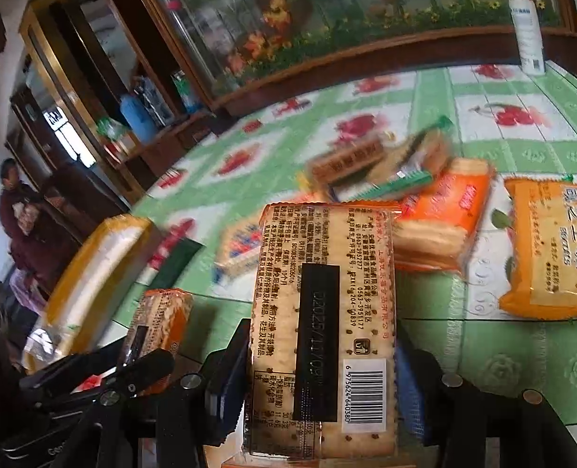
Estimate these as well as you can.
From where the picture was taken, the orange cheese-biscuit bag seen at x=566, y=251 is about 9 centimetres away.
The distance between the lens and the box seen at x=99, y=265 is 44 centimetres.
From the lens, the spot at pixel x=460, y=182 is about 18 centimetres away.
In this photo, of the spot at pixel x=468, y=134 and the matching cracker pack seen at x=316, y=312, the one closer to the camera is the matching cracker pack seen at x=316, y=312.
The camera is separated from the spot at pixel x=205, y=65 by 134 centimetres.
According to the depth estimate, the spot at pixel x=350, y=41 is 102 centimetres from the camera.
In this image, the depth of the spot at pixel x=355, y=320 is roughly 10 centimetres.
